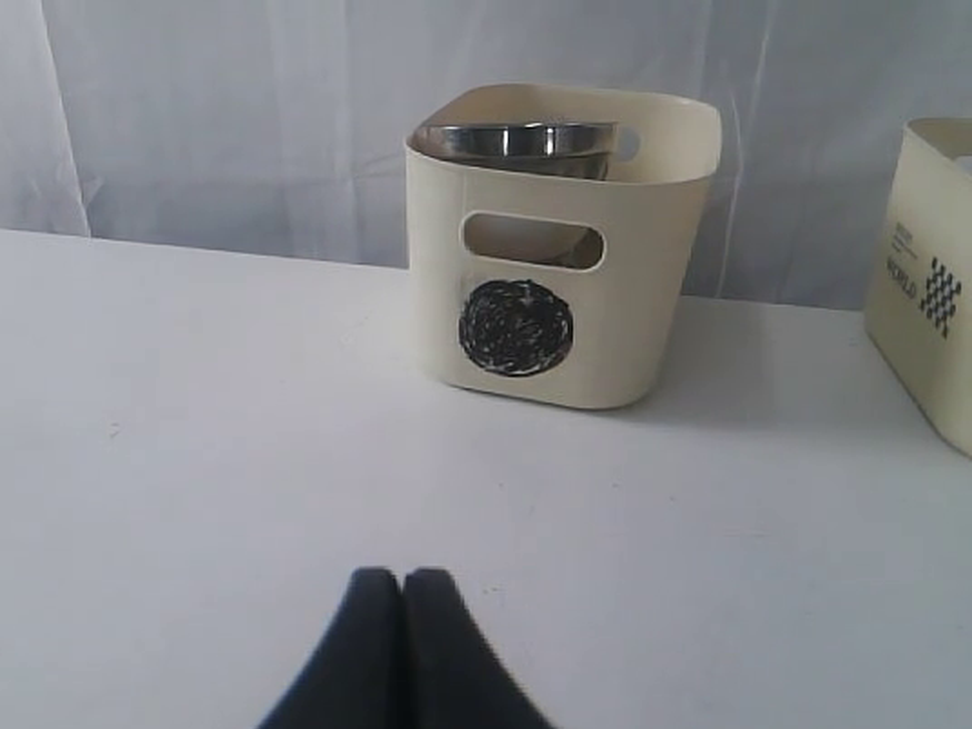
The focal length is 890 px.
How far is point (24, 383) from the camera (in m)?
0.604
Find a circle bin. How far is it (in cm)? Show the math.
Location: (555, 272)
Endpoints: (407, 233), (689, 257)
Apparent size = sqrt((689 - 407)**2 + (257 - 233)**2) = 283 px
Physical size ~ 18.2 cm
Distance = focal length * physical size / apparent size = 890 * 18.2 / 283 = 57.2 cm
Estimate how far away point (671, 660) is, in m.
0.393
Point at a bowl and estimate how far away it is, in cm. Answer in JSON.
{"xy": [519, 144], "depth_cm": 69.1}
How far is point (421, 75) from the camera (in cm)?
79.6
